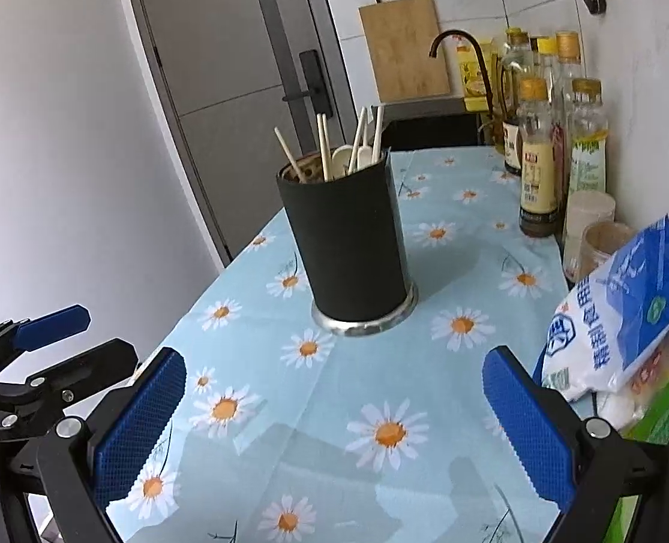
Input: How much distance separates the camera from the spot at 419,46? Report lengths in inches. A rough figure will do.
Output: 41 in
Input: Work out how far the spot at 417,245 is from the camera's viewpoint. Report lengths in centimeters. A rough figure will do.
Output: 48 cm
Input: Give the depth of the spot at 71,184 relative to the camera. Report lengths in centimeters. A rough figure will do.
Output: 118 cm
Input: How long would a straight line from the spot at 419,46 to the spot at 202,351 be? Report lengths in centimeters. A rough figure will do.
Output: 115 cm
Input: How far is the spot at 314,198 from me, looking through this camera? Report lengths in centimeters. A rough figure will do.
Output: 30 cm
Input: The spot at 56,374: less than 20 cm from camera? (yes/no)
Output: yes
